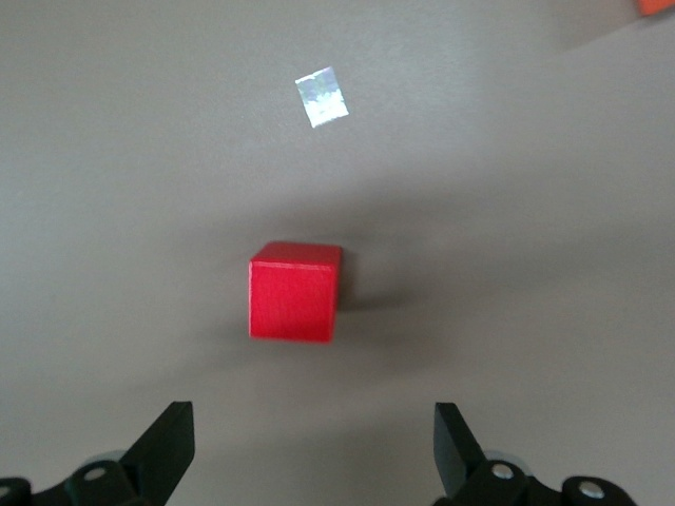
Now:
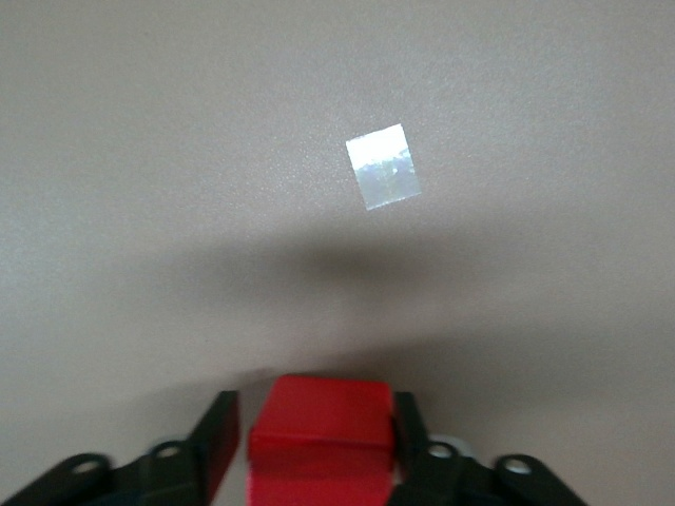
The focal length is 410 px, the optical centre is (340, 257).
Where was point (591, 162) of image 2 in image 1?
[460, 86]
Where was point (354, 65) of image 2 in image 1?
[297, 26]
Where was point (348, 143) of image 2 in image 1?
[297, 82]
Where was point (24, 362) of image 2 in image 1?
[93, 247]
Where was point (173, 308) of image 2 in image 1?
[189, 203]
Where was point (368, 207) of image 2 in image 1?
[313, 125]
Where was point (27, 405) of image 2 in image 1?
[98, 276]
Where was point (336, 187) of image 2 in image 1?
[292, 113]
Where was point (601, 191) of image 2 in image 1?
[468, 105]
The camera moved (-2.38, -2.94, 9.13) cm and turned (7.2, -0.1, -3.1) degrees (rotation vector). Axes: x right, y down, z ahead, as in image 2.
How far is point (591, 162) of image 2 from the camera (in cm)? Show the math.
In image 1: (460, 86)
Lens distortion: small
Corrected for the turn = (460, 86) rotated by (-7.2, 0.1, 3.1) degrees = (463, 150)
Parallax in x = 463 - 591 = -128 px
Pixels from centre = 463 - 340 = 123 px
Depth = (focal length · move right - pixels from centre · move ahead) / parallax = (410 · (-2.38) - 123 · 9.13) / (-128) = (-975.8 - 1122.99) / (-128) = -2098.79 / (-128) = 16.4 cm
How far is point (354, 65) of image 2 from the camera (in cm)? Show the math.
In image 1: (297, 26)
Lens distortion: small
Corrected for the turn = (297, 26) rotated by (-7.2, 0.1, 3.1) degrees = (311, 88)
Parallax in x = 311 - 354 = -43 px
Pixels from centre = 311 - 340 = -29 px
Depth = (focal length · move right - pixels from centre · move ahead) / parallax = (410 · (-2.38) - (-29) · 9.13) / (-43) = (-975.8 - (-264.77)) / (-43) = -711.03 / (-43) = 16.5 cm
